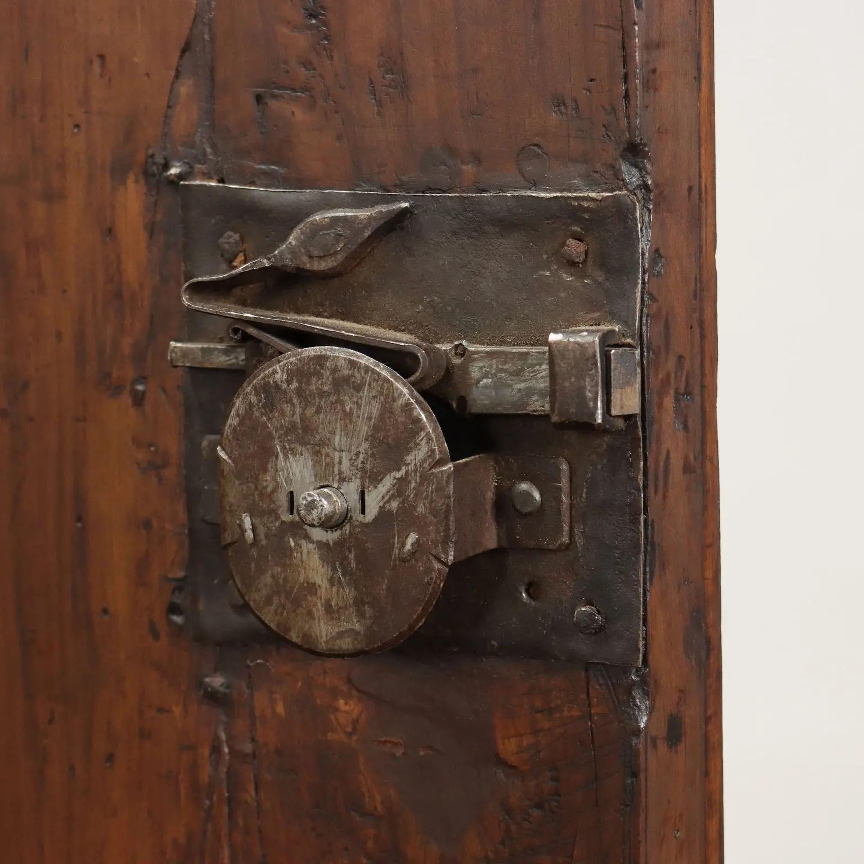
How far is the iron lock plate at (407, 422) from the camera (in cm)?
100.4
